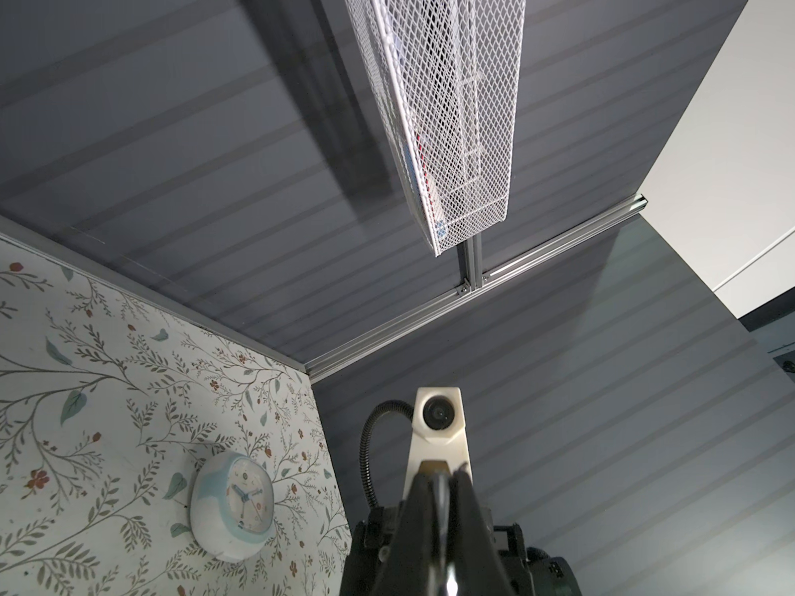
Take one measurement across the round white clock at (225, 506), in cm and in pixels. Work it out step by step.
Actual size ≈ 9.6 cm
Edges: (190, 507), (273, 506)
Size in pixels = √((273 - 190)² + (507 - 506)²) = 83 px
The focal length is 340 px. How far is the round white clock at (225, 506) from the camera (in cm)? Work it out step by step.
Distance from the camera = focal length · actual size / size in pixels = 340 · 9.6 / 83 = 39.3 cm
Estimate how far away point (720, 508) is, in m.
0.63
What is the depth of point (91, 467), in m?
0.28
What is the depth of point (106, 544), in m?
0.27
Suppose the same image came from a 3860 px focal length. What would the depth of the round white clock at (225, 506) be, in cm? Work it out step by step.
Distance from the camera = focal length · actual size / size in pixels = 3860 · 9.6 / 83 = 446.5 cm
